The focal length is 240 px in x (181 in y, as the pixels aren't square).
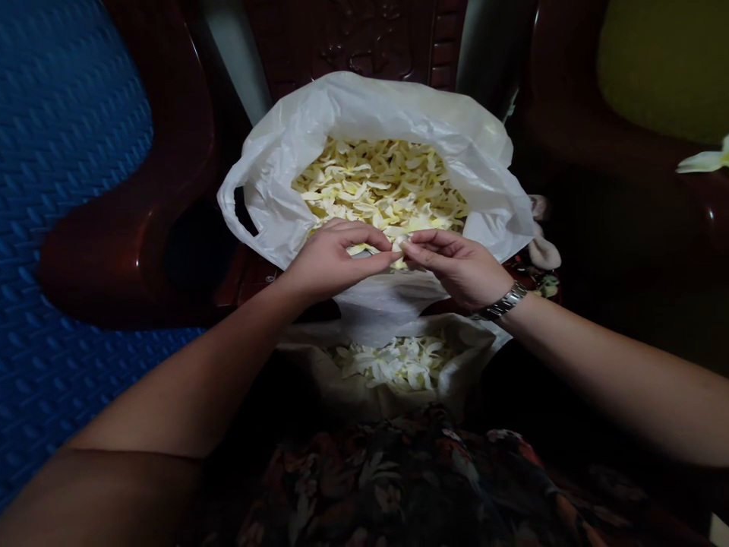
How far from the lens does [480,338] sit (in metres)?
0.467

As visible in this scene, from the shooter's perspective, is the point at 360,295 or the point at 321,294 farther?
the point at 360,295

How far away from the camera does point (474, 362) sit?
0.463 meters

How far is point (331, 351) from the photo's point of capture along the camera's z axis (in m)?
0.560

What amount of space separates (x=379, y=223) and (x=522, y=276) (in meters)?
0.303

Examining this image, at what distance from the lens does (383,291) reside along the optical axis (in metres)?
0.422

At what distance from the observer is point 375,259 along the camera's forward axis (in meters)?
0.228

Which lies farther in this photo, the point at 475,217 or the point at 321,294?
the point at 475,217

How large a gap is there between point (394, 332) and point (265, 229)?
0.354 meters

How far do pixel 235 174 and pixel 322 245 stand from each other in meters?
0.251

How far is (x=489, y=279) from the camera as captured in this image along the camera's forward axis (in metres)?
0.230

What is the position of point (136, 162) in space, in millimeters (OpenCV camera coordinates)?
(-397, -257, 397)

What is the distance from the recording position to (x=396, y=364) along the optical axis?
0.476 meters

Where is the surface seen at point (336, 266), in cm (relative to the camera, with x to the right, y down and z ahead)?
(-2.5, -0.8, 21.2)

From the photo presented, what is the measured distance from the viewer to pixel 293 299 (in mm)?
214

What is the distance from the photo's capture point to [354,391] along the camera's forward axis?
453 mm

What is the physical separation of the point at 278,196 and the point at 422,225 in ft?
0.868

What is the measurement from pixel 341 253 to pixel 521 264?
413 mm

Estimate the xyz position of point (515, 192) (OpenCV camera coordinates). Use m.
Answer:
(0.217, -0.155, 0.356)

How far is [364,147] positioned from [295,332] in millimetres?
537
